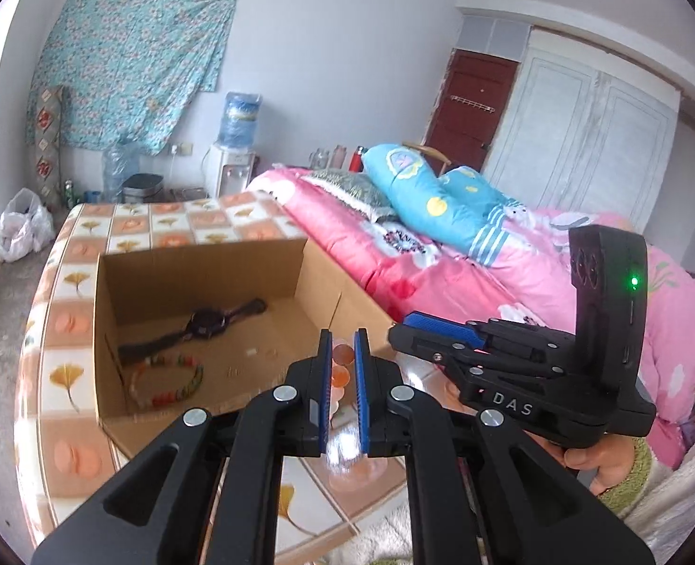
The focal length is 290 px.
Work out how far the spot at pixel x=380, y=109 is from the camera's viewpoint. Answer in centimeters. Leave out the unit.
242.6
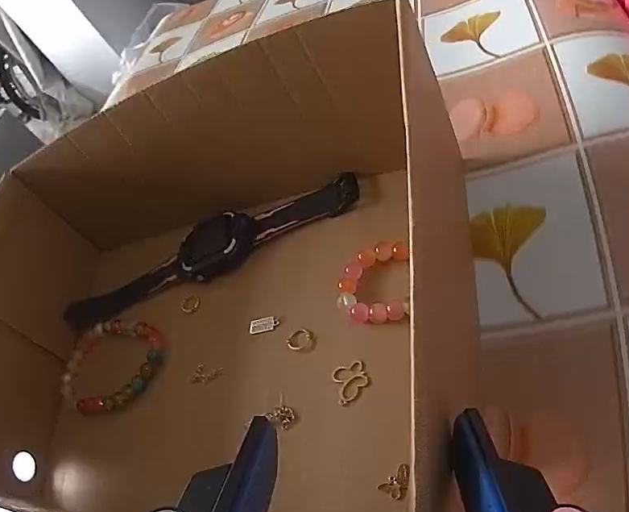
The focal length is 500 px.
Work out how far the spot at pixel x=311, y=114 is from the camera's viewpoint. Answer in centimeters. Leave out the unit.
26.8
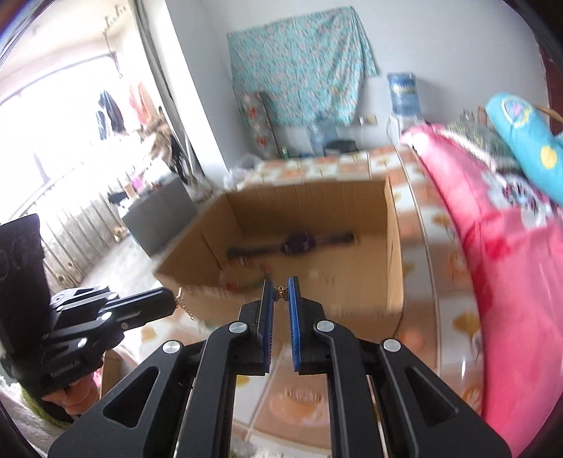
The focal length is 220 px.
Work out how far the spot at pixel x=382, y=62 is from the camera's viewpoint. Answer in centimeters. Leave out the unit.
128.5
